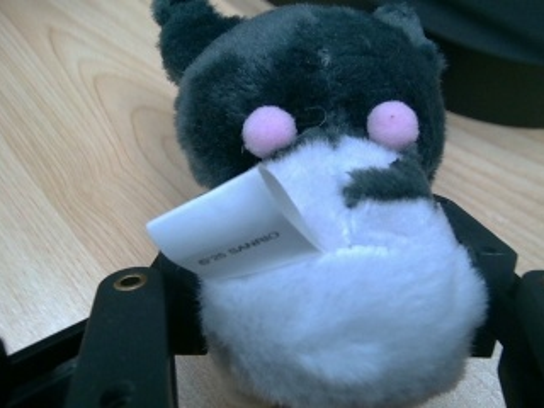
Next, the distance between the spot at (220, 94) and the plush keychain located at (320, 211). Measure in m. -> 0.029 m.
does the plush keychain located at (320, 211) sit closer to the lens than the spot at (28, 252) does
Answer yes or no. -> Yes.
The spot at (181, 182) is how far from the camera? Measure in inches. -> 5.3 in.
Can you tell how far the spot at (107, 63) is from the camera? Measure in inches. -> 6.7 in.
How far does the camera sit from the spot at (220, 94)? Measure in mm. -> 69 mm.
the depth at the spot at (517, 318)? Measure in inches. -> 2.6 in.
